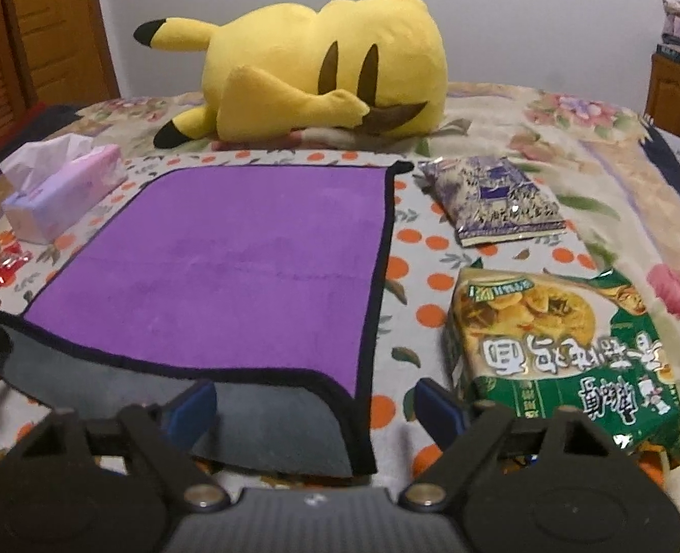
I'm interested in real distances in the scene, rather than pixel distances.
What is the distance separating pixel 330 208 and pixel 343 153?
0.484 ft

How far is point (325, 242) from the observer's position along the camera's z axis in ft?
1.005

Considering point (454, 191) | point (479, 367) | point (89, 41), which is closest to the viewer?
point (479, 367)

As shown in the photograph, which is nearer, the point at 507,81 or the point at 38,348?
the point at 38,348

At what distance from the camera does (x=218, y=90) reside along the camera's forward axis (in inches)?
19.84

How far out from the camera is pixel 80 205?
379 mm

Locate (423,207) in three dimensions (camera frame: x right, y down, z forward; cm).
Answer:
(8.0, -6.7, 35.4)

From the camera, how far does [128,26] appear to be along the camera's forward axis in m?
1.372

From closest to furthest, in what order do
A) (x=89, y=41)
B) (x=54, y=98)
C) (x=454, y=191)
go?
(x=454, y=191) < (x=54, y=98) < (x=89, y=41)

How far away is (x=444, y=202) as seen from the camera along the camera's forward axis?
0.342 m

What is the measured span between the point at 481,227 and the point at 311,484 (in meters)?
0.244

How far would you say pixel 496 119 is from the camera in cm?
61.9

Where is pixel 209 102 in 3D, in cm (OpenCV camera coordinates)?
(-21.0, -29.0, 54.7)

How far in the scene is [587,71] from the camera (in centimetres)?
118.8

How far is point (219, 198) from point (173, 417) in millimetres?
315

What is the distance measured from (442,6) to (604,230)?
1344mm

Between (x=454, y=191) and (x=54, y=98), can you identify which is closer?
(x=454, y=191)

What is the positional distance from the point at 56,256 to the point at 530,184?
1.633ft

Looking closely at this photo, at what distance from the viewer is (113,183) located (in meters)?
0.429

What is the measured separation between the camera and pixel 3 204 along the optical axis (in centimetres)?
32.3

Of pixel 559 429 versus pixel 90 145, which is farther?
pixel 90 145

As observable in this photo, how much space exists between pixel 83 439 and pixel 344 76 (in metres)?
0.525

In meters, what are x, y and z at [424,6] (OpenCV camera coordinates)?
(0.141, -0.431, 0.477)
